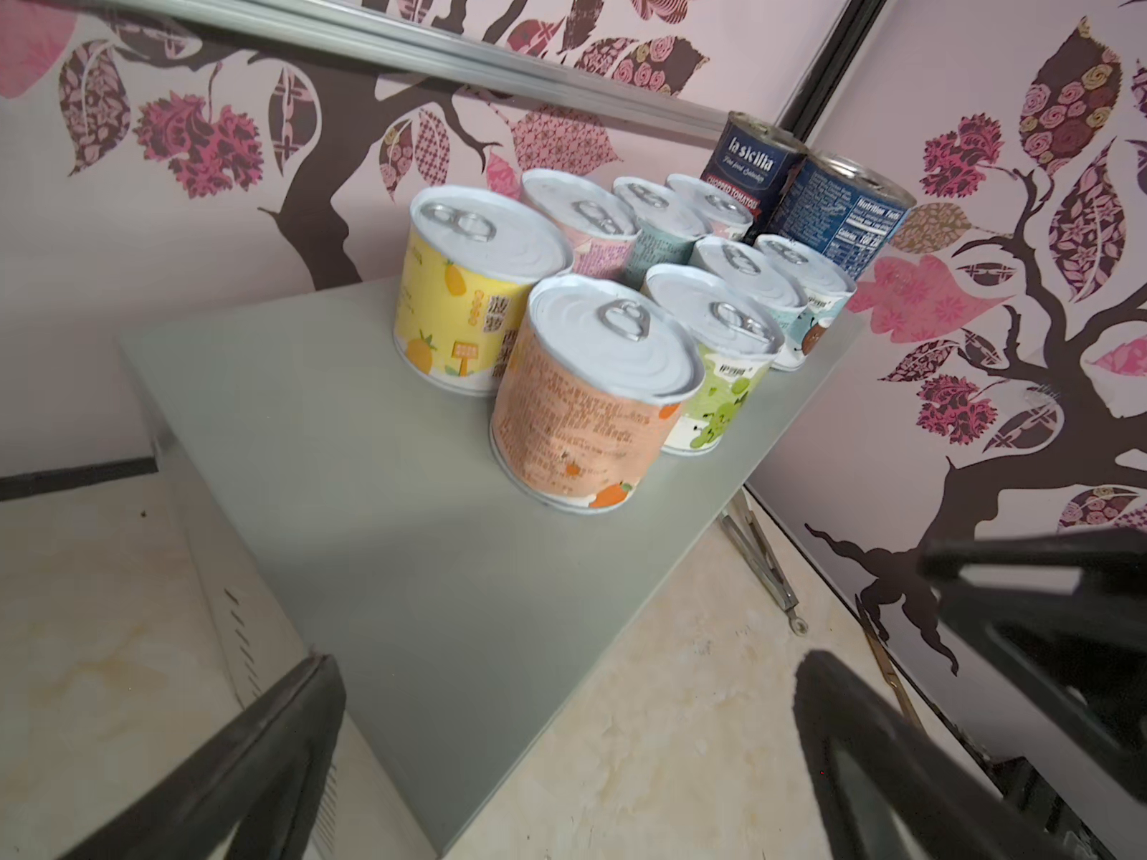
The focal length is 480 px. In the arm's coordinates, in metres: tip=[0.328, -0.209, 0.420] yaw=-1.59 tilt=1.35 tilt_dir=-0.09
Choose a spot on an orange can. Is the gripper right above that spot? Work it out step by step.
Orange can: pixel (593, 395)
Where the gripper would land: (497, 780)
Gap right in the image ≈ 0.012 m
Gap up in the image ≈ 0.090 m
Image right, in the arm's axes = (cos(yaw), sin(yaw)) = (cos(-1.59), sin(-1.59)) = (-0.019, -1.000)
Image up, in the arm's axes = (-sin(yaw), cos(yaw)) = (1.000, -0.019)
Move = gap right · image right + gap up · image up = 0.012 · (-0.019, -1.000) + 0.090 · (1.000, -0.019) = (0.090, -0.014) m
Goal = tip + move = (0.328, -0.209) + (0.090, -0.014) = (0.418, -0.223) m
Distance to move = √(0.090² + (-0.014)²) = 0.091 m
Lined up (within 0.02 m)? 0.091 ≥ 0.02, so no
